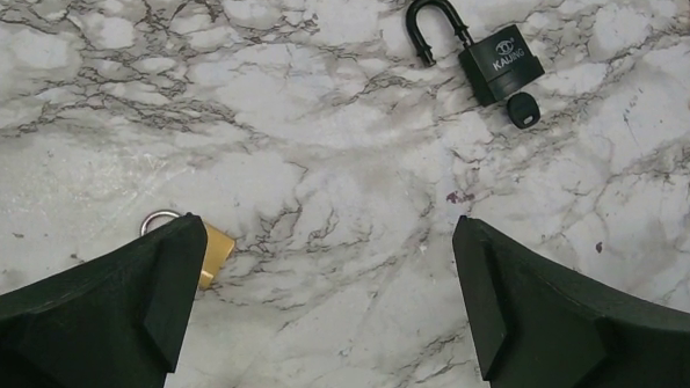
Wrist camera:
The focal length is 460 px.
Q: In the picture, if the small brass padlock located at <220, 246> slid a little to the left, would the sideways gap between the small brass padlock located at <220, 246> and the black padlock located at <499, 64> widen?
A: Yes.
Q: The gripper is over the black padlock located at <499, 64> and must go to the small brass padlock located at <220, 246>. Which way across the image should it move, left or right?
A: Left.
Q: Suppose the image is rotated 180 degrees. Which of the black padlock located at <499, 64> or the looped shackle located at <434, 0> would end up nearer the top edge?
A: The black padlock.
